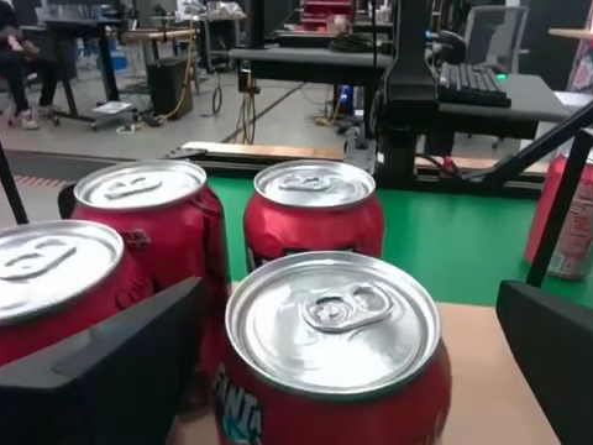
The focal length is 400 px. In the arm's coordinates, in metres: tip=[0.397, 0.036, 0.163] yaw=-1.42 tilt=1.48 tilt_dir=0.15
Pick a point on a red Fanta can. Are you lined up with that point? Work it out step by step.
Red Fanta can: pixel (332, 340)
Going straight down, the gripper lands at: (354, 296)
Error right in the image ≈ -0.007 m
Error up in the image ≈ -0.018 m
Image right, in the arm's axes = (cos(yaw), sin(yaw)) = (cos(-1.42), sin(-1.42)) = (0.150, -0.989)
Image up, in the arm's axes = (-sin(yaw), cos(yaw)) = (0.989, 0.150)
Move = error right × image right + error up × image up = -0.007 × (0.150, -0.989) + (-0.018) × (0.989, 0.150) = (-0.019, 0.004) m
Target = tip + move = (0.397, 0.036) + (-0.019, 0.004) = (0.378, 0.040) m
Distance to move = √((-0.019)² + 0.004²) = 0.019 m
Lined up (within 0.02 m)? 0.019 < 0.02, so yes
